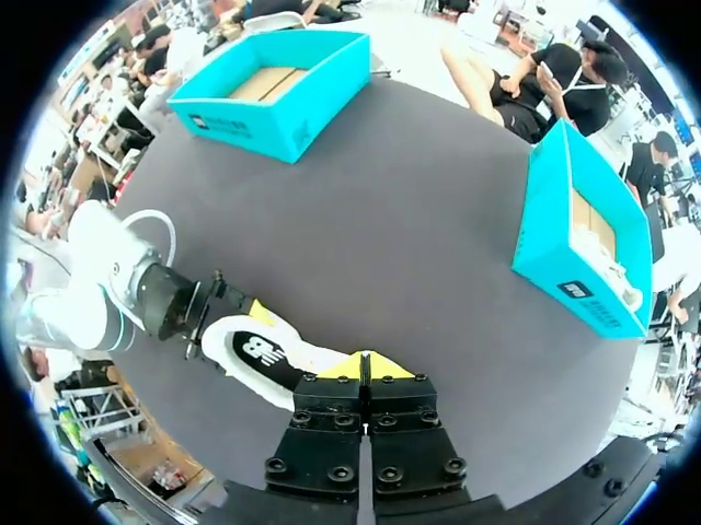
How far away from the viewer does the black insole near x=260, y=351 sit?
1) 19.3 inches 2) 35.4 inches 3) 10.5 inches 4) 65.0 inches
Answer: 3
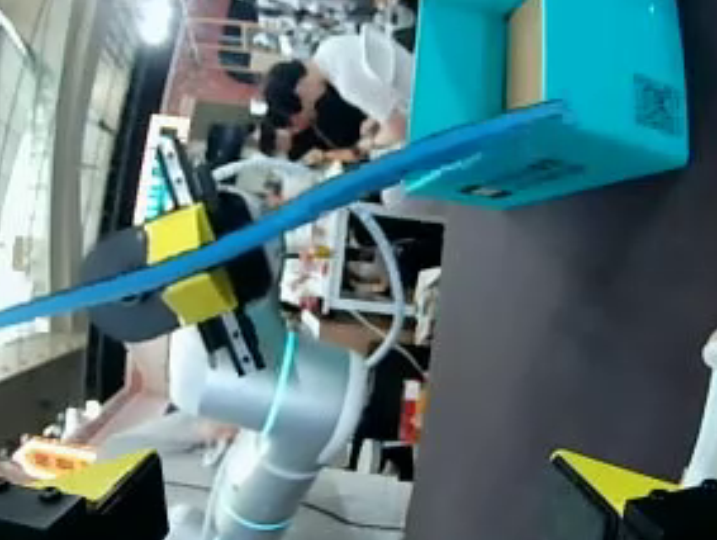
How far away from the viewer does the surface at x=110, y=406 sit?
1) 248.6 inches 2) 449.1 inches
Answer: 1
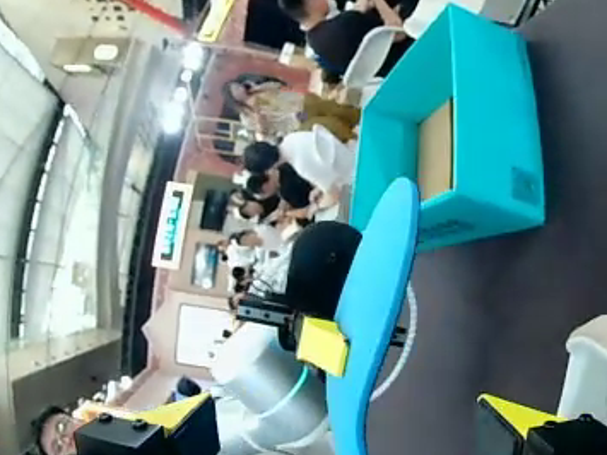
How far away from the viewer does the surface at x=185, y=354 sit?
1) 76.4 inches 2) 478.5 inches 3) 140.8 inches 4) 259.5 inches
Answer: 4
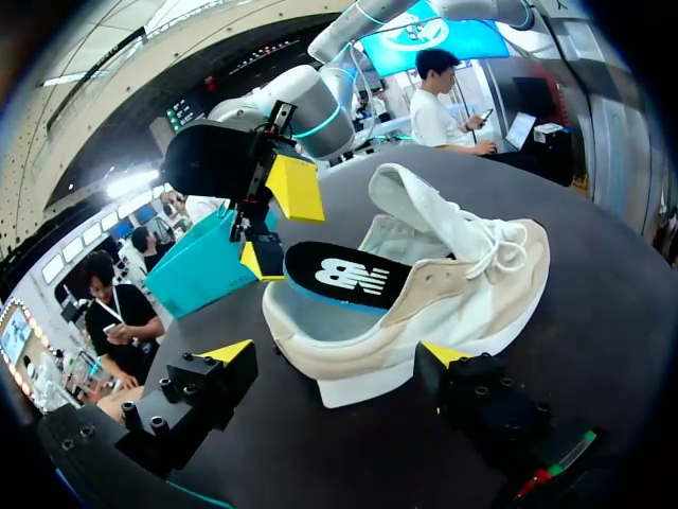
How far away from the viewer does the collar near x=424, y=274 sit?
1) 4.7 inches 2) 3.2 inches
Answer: 1
